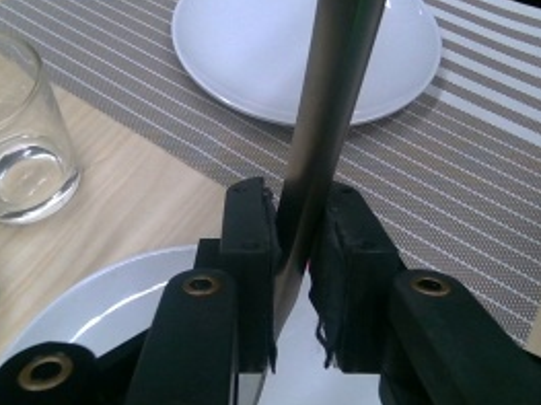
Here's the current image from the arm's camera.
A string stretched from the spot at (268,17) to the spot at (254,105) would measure 10.4 cm.
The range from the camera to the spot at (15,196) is 23.2 cm.
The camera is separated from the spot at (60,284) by 24.1 cm.
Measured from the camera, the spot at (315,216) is 9.2 cm away.
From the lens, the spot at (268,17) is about 35.9 cm away.
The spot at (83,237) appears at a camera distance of 25.6 cm.
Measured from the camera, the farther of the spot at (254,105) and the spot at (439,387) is the spot at (254,105).
